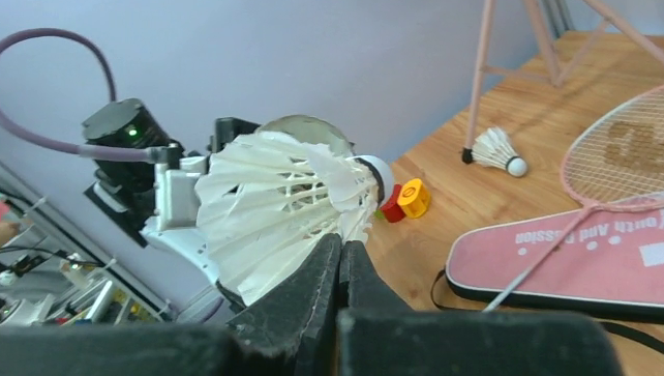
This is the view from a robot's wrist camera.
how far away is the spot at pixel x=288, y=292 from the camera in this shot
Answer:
Roughly 3.7 inches.
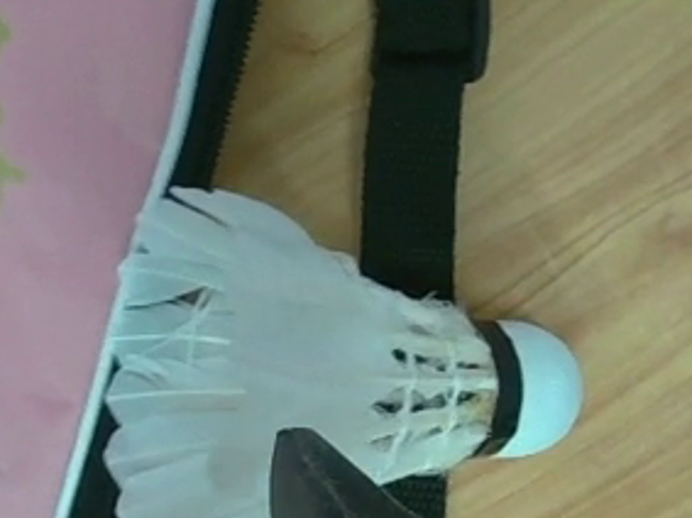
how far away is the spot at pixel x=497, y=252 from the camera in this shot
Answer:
Roughly 8.6 inches.
